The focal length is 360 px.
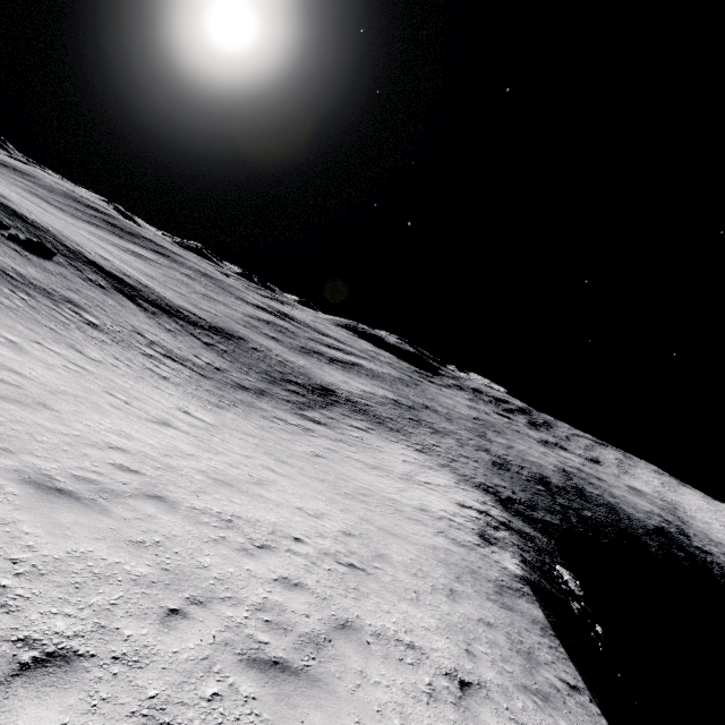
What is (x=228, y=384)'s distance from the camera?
26.9 meters

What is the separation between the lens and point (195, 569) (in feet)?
17.6

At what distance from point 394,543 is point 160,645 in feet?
28.7

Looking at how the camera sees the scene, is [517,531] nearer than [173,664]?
No

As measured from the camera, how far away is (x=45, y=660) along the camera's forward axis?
10.1 ft

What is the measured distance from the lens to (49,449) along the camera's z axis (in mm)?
6609

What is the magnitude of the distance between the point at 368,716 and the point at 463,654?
3.55 m

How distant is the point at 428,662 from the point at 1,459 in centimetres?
751

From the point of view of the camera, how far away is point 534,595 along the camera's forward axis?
567 inches

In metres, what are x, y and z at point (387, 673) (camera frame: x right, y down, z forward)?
(0.37, 4.51, 5.25)

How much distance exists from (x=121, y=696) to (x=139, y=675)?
0.26 meters

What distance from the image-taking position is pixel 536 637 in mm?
10219

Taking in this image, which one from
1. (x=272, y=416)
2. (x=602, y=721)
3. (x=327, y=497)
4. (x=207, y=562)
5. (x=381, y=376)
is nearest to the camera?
(x=207, y=562)

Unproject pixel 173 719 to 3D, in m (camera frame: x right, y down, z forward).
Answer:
(-1.64, 3.10, 3.15)

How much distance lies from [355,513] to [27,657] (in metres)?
10.3

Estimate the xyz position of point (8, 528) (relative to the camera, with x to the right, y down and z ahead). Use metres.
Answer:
(-4.19, 1.96, 4.29)

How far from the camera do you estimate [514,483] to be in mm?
42344

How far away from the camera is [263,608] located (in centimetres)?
526

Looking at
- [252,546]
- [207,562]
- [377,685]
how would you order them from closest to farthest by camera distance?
1. [377,685]
2. [207,562]
3. [252,546]

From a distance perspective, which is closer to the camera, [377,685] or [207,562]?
[377,685]

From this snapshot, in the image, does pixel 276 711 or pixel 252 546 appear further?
pixel 252 546

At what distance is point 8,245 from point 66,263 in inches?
199

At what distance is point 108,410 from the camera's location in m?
10.6
